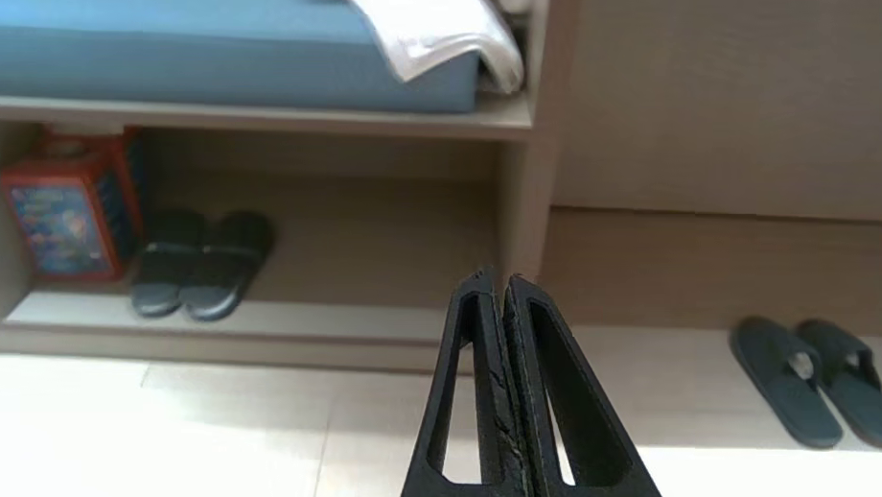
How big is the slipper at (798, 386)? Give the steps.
Real span ~ 25.2 cm
Edges: (749, 317), (837, 441)
Apparent span = sqrt((837 - 749)**2 + (441 - 317)**2) = 152 px
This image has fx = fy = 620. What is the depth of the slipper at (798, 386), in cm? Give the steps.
Depth = focal length * real span / apparent span = 620 * 25.2 / 152 = 102.8 cm
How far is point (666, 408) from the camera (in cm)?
97.5
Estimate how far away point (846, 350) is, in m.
1.012
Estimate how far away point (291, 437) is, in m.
0.905
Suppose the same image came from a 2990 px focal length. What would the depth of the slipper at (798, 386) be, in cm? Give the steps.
Depth = focal length * real span / apparent span = 2990 * 25.2 / 152 = 495.7 cm
